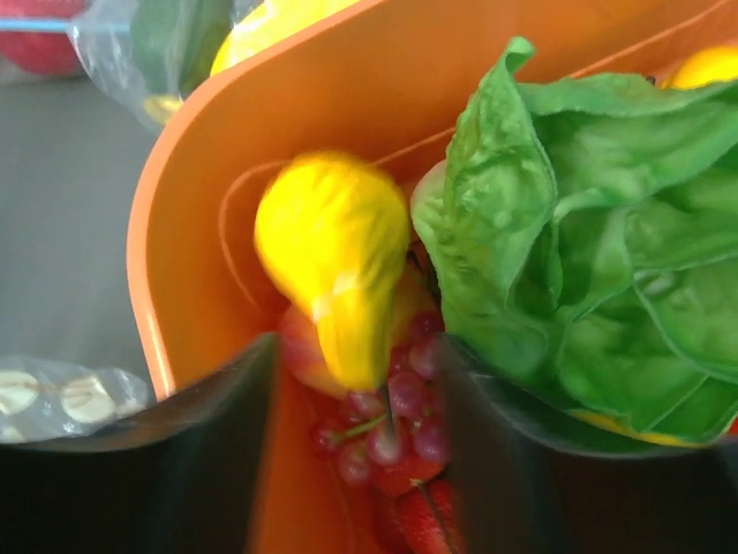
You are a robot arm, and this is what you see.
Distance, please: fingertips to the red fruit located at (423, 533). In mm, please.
113
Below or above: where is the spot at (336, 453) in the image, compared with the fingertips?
below
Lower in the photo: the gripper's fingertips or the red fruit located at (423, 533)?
the red fruit located at (423, 533)
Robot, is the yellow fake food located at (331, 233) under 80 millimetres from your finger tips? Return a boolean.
true
